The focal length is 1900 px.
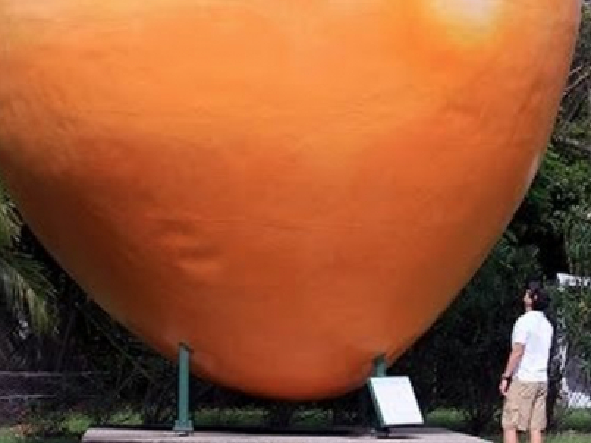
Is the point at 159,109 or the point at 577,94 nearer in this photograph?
the point at 159,109

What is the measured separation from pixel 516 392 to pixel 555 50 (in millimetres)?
2461

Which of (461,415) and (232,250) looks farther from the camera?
(461,415)

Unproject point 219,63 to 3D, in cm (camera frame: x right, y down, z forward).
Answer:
(-51, -105, 1267)

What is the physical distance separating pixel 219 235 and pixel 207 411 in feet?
18.3

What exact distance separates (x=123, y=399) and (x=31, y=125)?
16.3 feet

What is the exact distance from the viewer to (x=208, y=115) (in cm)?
1279

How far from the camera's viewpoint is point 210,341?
1400 centimetres

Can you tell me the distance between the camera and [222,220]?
1319 cm

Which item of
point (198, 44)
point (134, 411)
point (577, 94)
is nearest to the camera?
point (198, 44)

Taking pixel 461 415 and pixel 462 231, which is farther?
pixel 461 415

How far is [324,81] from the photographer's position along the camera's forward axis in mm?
12669

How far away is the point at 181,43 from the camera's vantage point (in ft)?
41.5

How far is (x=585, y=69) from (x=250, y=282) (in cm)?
1398

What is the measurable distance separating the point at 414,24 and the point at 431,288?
2.26 m

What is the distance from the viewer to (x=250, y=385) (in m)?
14.2

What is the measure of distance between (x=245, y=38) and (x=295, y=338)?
2.38 metres

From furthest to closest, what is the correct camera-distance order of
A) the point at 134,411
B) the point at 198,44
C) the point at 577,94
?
the point at 577,94 > the point at 134,411 > the point at 198,44

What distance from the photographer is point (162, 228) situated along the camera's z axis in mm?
13339

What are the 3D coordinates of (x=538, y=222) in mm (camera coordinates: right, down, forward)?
(2814, 9, 22053)

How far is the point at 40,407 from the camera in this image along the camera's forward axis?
18.9 meters

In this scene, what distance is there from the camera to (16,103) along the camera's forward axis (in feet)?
43.9

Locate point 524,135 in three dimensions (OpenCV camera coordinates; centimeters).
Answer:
(164, -61, 1367)
